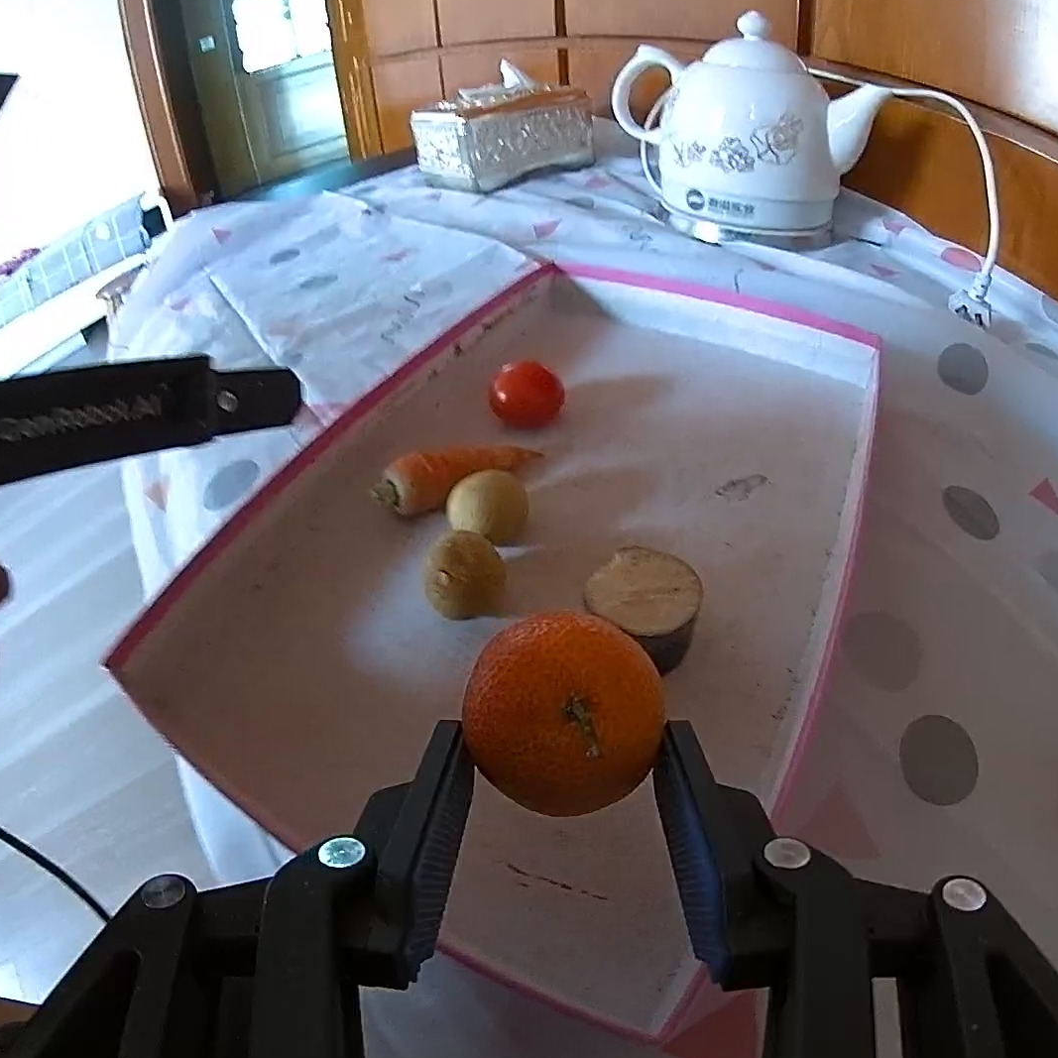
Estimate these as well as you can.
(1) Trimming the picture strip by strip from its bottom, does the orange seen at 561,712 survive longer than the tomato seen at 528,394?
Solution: no
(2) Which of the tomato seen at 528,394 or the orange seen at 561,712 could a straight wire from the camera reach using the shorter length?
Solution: the orange
